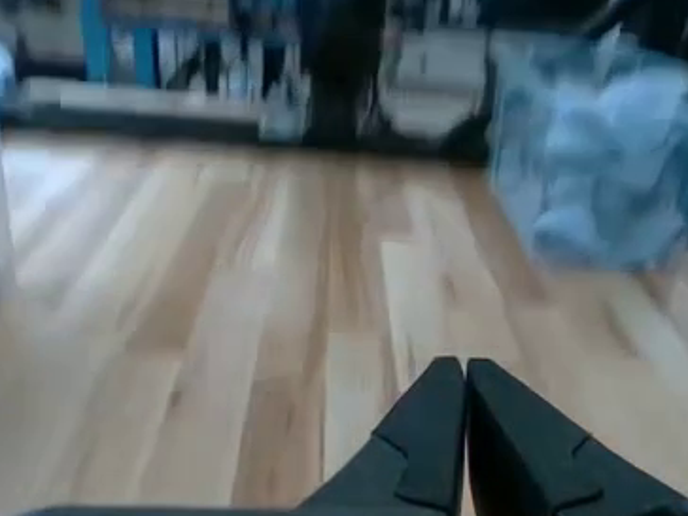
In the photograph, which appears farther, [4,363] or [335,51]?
[335,51]

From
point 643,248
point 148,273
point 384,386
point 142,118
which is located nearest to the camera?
point 384,386

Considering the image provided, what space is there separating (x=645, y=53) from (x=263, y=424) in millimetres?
610

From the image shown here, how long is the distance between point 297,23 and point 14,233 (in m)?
0.291

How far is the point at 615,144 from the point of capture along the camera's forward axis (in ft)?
1.525

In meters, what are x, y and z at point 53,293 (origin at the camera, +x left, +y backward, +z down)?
(0.197, -0.443, 0.025)

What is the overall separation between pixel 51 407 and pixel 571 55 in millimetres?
589

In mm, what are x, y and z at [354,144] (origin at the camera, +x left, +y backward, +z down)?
(-15, -730, -133)

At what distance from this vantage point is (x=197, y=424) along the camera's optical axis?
0.339 meters

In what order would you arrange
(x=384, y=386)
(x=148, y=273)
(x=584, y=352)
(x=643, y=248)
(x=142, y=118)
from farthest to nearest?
(x=142, y=118), (x=643, y=248), (x=148, y=273), (x=584, y=352), (x=384, y=386)

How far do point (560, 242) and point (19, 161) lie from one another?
0.529 meters

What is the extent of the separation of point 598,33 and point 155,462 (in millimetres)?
622

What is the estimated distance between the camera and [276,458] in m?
0.320

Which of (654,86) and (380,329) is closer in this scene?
(380,329)

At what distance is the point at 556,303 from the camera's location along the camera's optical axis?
18.57 inches

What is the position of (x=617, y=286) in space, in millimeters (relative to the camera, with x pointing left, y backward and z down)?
(-233, -499, 24)

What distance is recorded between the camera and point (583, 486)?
59mm

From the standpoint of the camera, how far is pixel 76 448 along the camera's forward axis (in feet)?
1.052

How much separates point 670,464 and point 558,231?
233 millimetres

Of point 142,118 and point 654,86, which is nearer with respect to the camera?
point 654,86

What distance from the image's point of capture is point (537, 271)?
1.686ft

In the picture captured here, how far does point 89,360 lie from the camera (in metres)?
0.383

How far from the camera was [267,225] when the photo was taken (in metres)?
0.558
